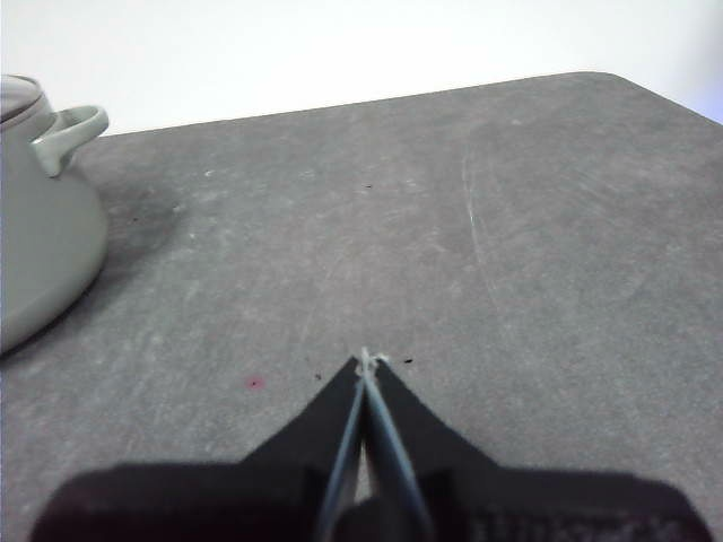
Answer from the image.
depth to the spot at 101,456: 25.7 centimetres
dist the spot at 237,311 to the spot at 532,307: 19.3 centimetres
greater camera distance (the spot at 172,372, the spot at 404,87): the spot at 404,87
which farther the spot at 532,307 vs the spot at 241,19: the spot at 241,19
the spot at 404,87 → the spot at 669,352 length: 53.8 centimetres
the spot at 101,456 / the spot at 172,372 distance: 5.9 centimetres
the spot at 237,311 distance to camera: 34.6 centimetres
the spot at 669,352 depth from viewpoint: 27.6 centimetres
